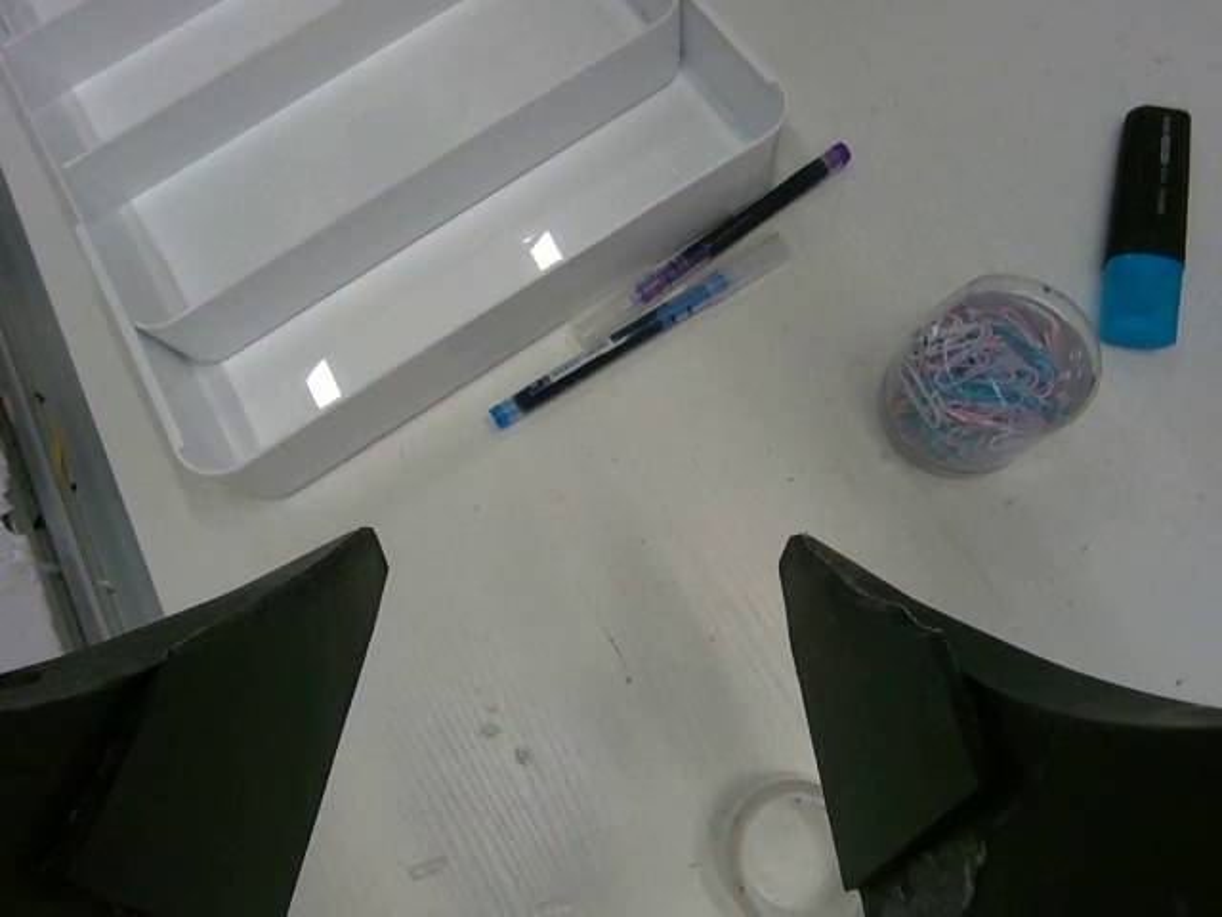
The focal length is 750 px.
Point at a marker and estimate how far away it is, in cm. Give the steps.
Position in the image: (757, 262)
Endpoints: (494, 422), (786, 244)
Apparent size = sqrt((786 - 494)^2 + (422 - 244)^2) = 342 px
Physical size: about 14.3 cm
Distance = focal length * physical size / apparent size = 750 * 14.3 / 342 = 31.4 cm
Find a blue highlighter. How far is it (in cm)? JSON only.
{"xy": [1148, 234], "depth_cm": 28.7}
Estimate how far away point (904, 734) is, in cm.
9.0
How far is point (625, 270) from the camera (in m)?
0.306
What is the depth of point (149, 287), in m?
0.330
